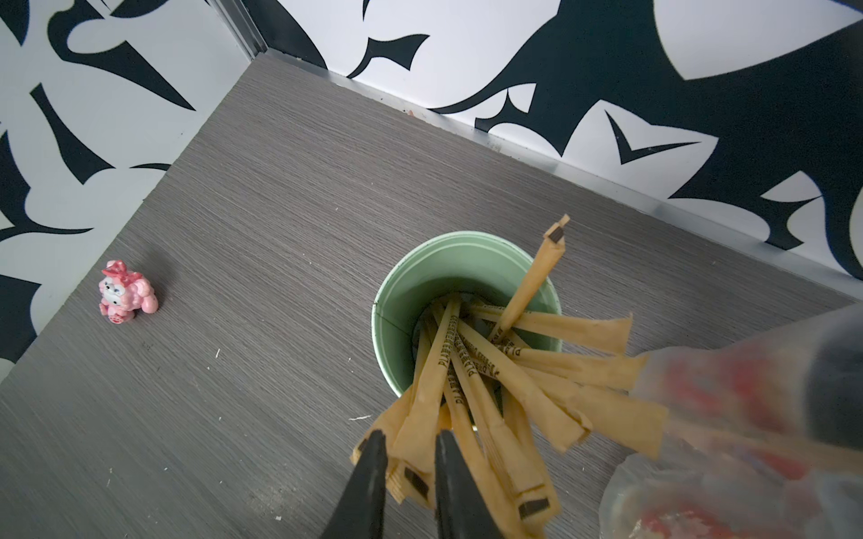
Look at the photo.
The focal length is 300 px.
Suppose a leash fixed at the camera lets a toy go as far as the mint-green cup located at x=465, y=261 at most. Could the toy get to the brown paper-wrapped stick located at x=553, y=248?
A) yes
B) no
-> A
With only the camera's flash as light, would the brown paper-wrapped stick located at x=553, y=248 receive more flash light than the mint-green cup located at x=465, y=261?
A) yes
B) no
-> A
